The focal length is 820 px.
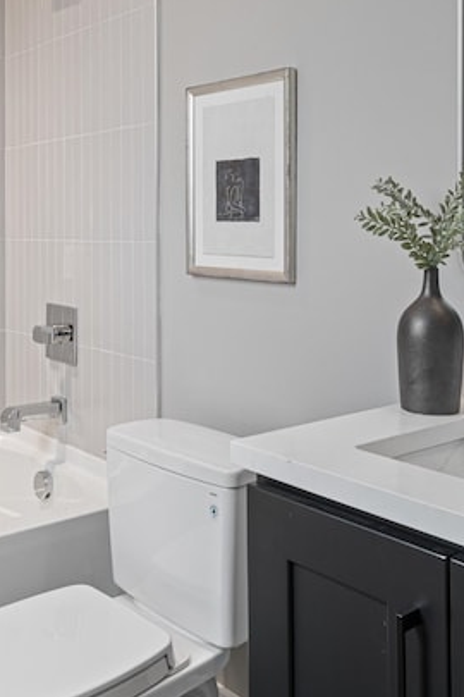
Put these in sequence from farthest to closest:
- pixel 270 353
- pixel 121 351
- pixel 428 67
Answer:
pixel 121 351, pixel 270 353, pixel 428 67

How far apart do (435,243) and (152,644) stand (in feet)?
2.76

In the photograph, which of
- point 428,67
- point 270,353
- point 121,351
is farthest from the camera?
point 121,351

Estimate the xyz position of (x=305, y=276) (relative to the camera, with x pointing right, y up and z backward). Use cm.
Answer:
(15, 15, -168)

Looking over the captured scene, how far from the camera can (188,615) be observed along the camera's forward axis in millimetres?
1638

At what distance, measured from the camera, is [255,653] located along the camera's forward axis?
1.25m

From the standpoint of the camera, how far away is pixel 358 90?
151 cm

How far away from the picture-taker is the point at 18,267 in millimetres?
2661

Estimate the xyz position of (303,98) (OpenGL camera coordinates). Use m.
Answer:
(0.14, 0.51, -1.63)

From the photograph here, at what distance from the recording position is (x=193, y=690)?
1.72 meters

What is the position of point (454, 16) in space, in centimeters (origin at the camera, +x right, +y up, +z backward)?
(37, 56, -134)

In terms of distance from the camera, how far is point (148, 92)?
79.6 inches

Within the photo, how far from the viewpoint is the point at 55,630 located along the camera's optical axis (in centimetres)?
154

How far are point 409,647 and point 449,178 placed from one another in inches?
29.8

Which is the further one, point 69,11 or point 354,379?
point 69,11

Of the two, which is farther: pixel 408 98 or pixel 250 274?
pixel 250 274

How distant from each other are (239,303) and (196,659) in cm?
71

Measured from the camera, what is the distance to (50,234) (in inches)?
97.3

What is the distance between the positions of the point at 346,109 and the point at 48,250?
4.05 feet

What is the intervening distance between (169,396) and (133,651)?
0.71 m

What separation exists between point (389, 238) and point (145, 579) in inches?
33.0

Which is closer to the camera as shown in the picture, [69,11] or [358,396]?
[358,396]

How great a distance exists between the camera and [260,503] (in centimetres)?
119
